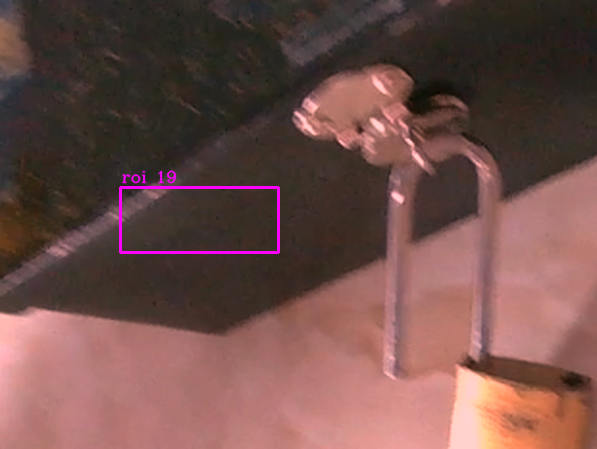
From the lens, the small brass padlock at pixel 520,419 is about 0.162m away.
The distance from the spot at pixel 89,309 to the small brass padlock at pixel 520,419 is 0.114m.
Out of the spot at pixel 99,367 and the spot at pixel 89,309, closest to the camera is the spot at pixel 89,309.
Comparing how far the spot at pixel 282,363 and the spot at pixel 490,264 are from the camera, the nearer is the spot at pixel 490,264.
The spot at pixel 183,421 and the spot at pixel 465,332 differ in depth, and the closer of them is the spot at pixel 465,332.
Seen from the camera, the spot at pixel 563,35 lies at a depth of 0.136m.
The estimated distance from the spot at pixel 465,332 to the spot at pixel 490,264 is 0.035m.
